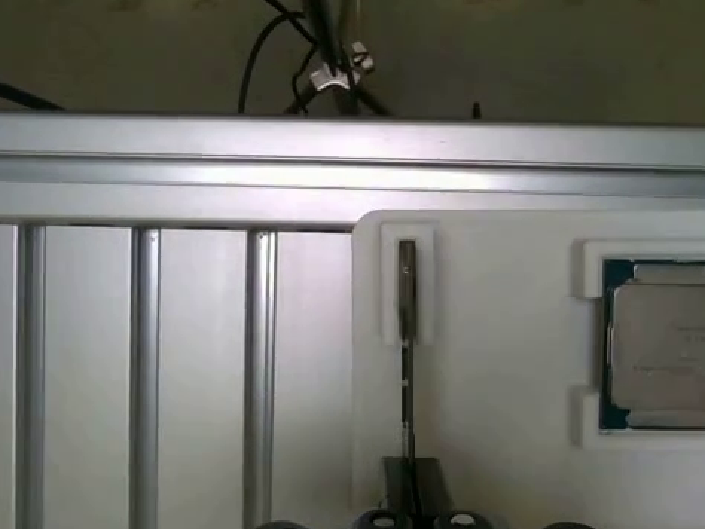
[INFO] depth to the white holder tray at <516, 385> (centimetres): 18.8
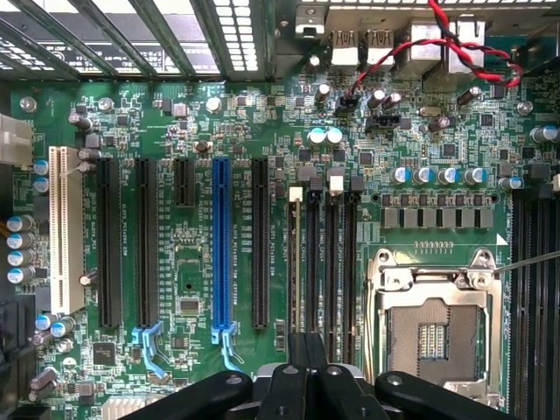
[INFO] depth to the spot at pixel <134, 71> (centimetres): 18.0
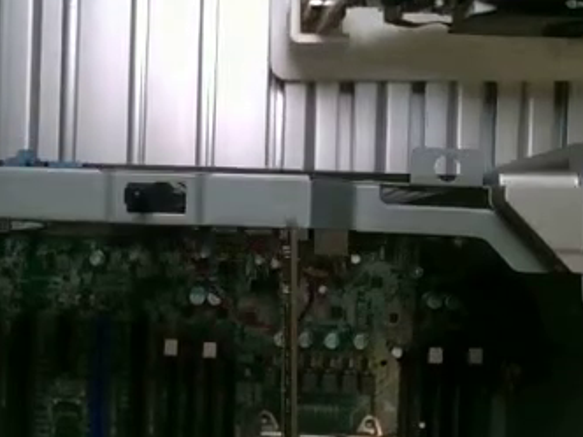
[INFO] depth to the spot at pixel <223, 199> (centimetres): 22.1
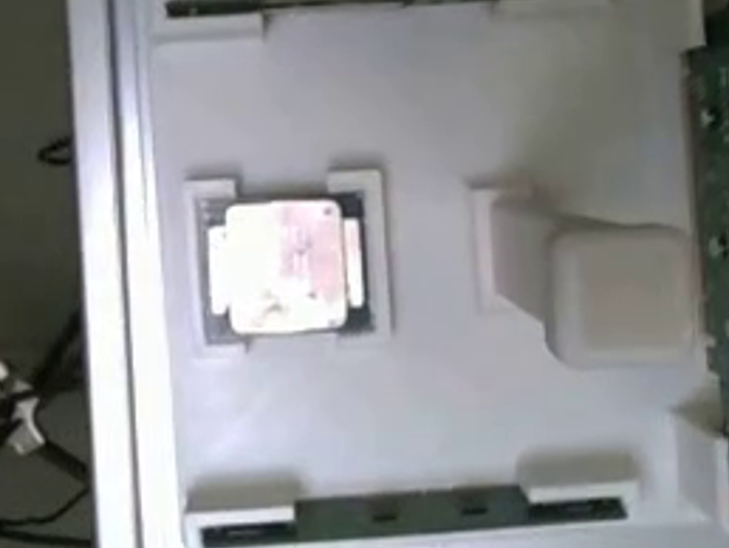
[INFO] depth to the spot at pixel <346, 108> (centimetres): 36.8
